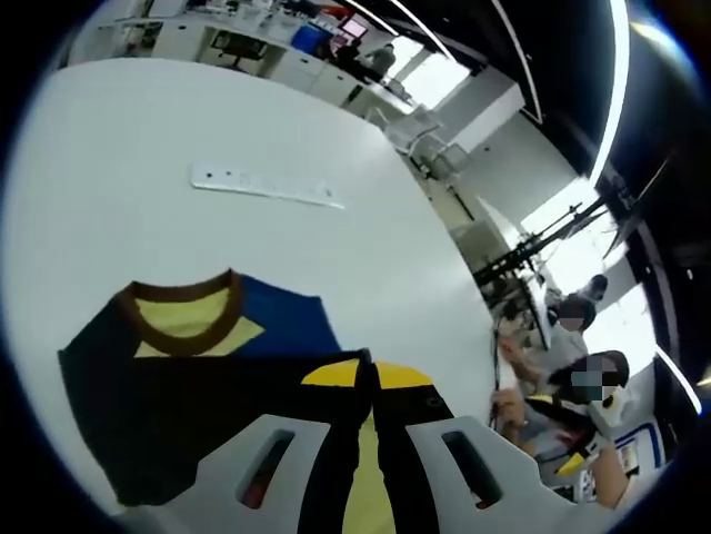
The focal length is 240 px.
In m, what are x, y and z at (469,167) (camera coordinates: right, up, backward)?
(2.222, 2.002, -4.391)

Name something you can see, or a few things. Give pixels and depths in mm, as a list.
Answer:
- thin white strip [267,185]: 353 mm
- blue shoulder panel [283,322]: 253 mm
- brown-ribbed collar [181,309]: 179 mm

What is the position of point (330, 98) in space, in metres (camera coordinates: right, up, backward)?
(-0.337, 1.588, -1.884)

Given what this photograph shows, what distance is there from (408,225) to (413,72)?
6.96 m

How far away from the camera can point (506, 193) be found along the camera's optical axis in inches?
153.81

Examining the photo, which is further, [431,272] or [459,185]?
[459,185]

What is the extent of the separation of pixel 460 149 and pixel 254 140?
3582 mm

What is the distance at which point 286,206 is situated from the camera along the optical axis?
35.8 centimetres

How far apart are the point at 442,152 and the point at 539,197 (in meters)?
2.15

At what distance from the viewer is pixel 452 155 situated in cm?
325.8

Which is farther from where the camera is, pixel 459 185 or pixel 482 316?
pixel 459 185

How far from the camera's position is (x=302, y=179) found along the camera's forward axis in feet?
1.39

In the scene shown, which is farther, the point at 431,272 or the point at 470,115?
the point at 470,115

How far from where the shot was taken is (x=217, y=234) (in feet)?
0.83

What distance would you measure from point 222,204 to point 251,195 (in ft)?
0.18

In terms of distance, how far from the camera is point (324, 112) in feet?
2.30

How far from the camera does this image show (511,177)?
3.79 meters

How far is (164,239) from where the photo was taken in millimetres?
199
